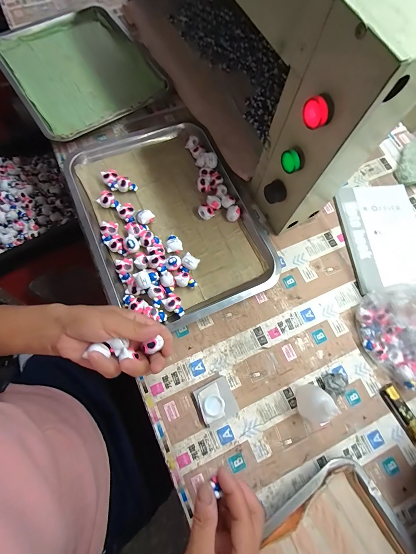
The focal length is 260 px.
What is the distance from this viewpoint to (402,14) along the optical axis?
0.20 meters

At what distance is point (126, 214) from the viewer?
0.42 meters

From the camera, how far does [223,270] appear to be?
42.3 centimetres

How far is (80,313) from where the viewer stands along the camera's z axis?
0.963ft

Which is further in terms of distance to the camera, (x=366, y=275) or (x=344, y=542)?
(x=366, y=275)

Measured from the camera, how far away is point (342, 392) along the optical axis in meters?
0.37

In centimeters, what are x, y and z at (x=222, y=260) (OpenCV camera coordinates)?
(2.3, -2.7, 42.8)

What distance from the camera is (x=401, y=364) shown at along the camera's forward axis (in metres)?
0.38

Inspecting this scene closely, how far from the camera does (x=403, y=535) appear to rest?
1.090 feet

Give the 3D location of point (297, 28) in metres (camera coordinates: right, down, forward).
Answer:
(0.085, -0.237, 0.252)

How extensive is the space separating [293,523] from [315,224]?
0.42 metres

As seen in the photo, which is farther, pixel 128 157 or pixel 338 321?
pixel 128 157

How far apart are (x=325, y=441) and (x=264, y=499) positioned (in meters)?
0.11

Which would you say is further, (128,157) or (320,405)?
(128,157)

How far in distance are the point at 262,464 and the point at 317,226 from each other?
374mm

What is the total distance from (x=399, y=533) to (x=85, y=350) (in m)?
0.45

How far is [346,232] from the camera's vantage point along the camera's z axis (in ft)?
1.50

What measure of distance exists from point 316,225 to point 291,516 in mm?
414

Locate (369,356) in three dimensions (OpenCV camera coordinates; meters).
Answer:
(0.243, 0.119, 0.398)

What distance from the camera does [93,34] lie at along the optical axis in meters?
0.57

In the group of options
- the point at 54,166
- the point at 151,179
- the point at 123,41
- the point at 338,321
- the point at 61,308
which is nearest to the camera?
the point at 61,308

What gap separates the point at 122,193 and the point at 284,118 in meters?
0.28

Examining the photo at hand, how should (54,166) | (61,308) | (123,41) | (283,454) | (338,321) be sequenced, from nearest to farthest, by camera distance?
(61,308) → (283,454) → (338,321) → (123,41) → (54,166)
